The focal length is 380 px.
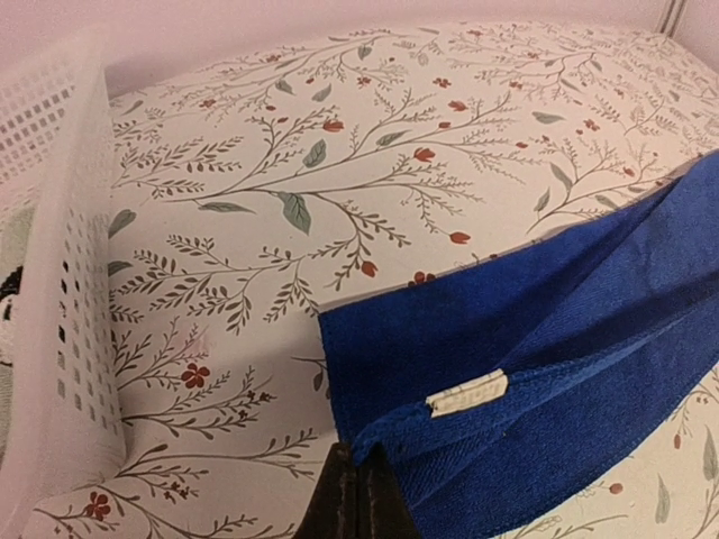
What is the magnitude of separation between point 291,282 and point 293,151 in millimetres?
110

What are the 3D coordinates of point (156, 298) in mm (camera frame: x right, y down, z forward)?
(-115, 20, 201)

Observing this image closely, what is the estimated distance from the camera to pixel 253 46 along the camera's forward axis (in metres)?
0.38

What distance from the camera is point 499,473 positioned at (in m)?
0.14

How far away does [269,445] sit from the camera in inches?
6.19

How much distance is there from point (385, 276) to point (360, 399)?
6.8 cm

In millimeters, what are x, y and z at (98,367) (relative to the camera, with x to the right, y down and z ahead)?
(-114, 46, 139)

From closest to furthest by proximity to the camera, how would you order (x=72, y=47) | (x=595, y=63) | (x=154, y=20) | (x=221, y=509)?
(x=221, y=509)
(x=72, y=47)
(x=154, y=20)
(x=595, y=63)

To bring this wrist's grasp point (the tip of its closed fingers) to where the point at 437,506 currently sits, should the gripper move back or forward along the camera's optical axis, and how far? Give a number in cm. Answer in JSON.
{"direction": "forward", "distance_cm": 4.3}

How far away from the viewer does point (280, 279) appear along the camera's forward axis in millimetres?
206

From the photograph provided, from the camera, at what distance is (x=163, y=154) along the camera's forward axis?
0.27 m

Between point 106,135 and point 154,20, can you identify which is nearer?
point 106,135

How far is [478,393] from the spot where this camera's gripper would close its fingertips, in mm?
37

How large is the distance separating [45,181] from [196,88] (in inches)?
10.55

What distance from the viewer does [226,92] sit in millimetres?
319

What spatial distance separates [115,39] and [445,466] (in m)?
0.47

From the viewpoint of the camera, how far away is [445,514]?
0.13 metres

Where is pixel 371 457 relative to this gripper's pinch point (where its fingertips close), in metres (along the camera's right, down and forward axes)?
(0.003, -0.007, -0.012)

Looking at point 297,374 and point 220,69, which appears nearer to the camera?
point 297,374

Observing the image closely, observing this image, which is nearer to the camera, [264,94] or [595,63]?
[264,94]

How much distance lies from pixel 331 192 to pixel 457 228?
82 mm

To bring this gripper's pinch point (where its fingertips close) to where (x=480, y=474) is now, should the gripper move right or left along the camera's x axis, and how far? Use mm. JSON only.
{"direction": "right", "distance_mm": 54}

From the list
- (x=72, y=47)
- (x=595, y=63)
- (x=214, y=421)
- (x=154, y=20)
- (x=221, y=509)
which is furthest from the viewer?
(x=595, y=63)

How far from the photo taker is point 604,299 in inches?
7.26

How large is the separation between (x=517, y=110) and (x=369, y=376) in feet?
0.84

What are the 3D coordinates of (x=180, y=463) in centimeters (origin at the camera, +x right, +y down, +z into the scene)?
(-8.3, 9.4, 15.1)

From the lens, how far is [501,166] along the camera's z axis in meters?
0.25
